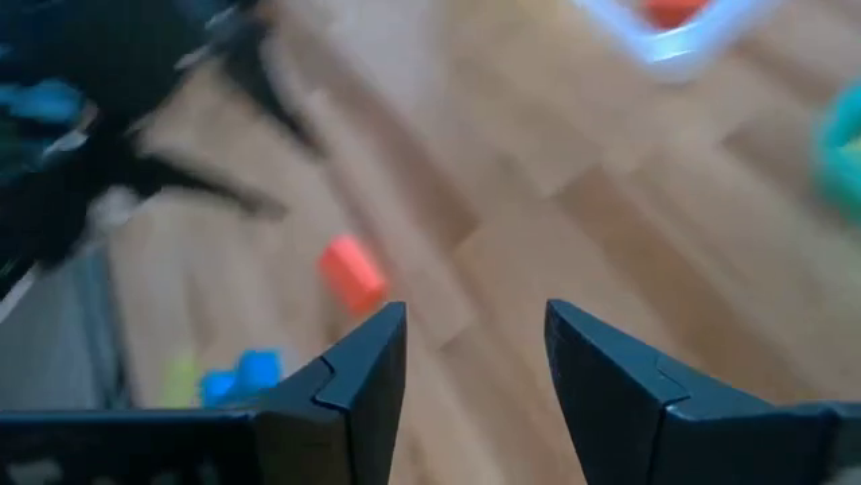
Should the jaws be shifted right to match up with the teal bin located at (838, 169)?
Yes
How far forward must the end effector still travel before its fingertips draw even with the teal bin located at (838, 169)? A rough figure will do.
0.09 m more.
